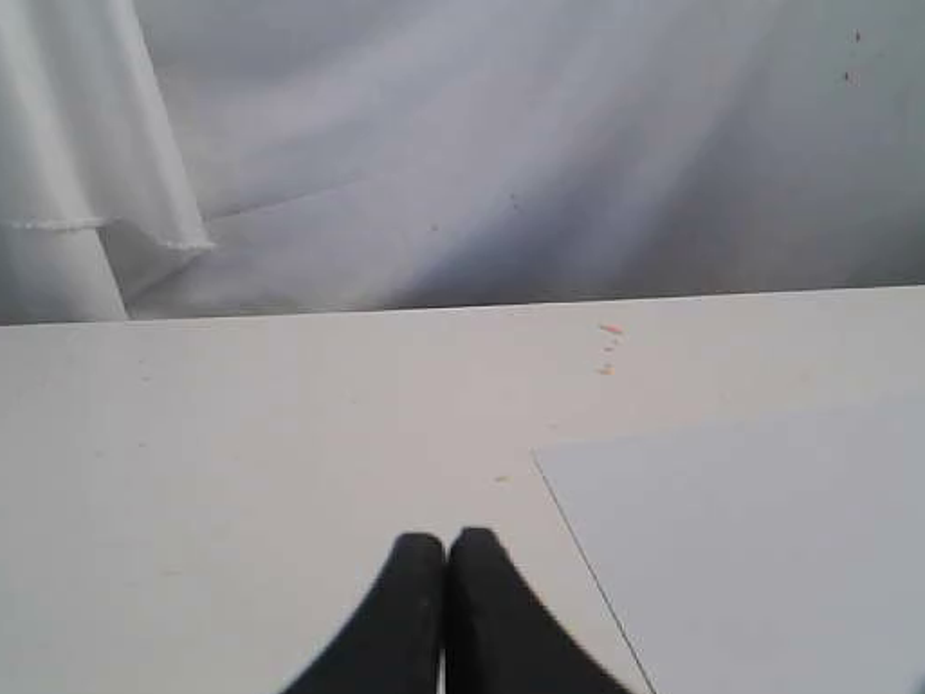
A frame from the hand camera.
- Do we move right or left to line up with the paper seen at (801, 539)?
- right
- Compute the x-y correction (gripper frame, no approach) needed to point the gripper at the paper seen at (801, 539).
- right by 17.6cm, then down by 14.9cm
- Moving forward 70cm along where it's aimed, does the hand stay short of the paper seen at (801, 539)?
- no
